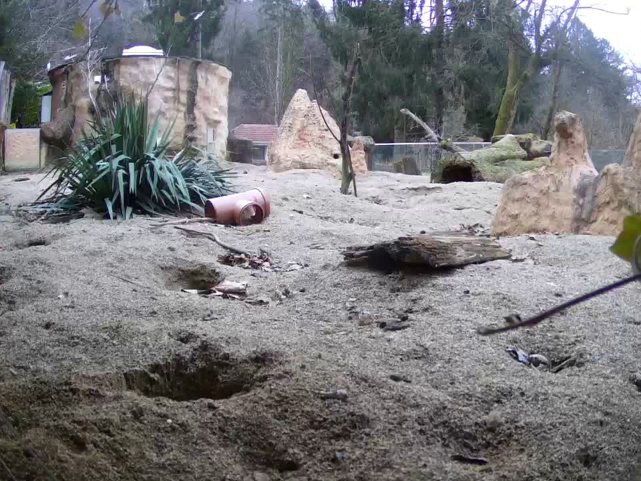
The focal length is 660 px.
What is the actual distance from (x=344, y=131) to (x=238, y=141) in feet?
20.8

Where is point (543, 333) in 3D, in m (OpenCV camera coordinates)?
(0.80, 0.33, 2.35)

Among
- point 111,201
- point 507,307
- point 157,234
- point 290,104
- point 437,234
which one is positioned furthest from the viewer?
point 290,104

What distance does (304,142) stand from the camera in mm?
10767

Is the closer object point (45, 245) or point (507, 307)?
point (507, 307)

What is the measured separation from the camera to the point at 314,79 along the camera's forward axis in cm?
1030

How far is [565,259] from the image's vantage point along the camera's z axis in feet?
11.7

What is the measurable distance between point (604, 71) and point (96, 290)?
13.7 feet

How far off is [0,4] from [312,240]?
14.7 feet

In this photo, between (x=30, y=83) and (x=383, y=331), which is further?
(x=30, y=83)

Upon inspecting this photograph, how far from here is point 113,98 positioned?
7726mm

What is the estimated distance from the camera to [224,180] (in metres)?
6.49

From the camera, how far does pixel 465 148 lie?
11.4 m

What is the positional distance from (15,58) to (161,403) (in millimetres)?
10169

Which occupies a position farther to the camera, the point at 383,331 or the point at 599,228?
the point at 599,228

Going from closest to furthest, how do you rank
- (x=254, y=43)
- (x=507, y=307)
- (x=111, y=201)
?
(x=507, y=307) → (x=111, y=201) → (x=254, y=43)

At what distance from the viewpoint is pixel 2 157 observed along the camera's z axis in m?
10.1

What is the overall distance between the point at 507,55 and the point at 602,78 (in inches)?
168

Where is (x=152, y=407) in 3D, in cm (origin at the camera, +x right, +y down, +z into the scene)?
(-43, 43, 171)

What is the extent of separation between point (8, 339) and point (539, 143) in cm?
910

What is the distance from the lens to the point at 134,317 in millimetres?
2497

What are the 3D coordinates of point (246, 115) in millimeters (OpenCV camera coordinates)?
(-2080, -3536, 18757)

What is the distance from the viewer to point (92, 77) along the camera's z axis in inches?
443
